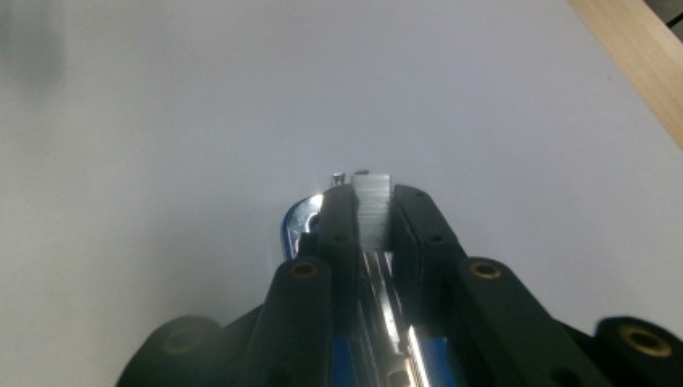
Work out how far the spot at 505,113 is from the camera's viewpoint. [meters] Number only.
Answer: 0.203
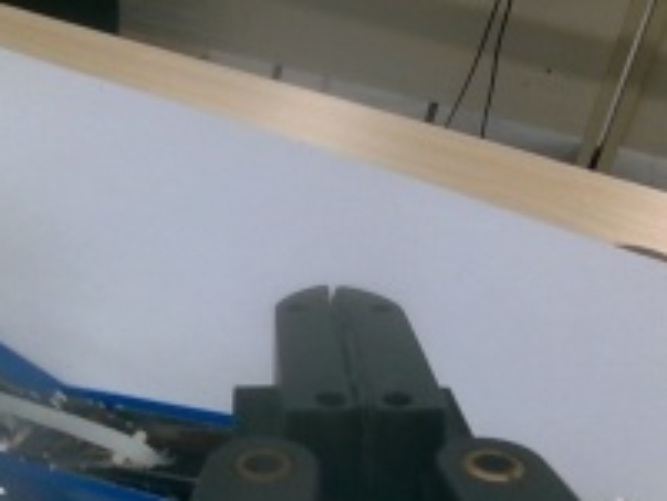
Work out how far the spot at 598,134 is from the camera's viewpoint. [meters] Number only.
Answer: 1.384
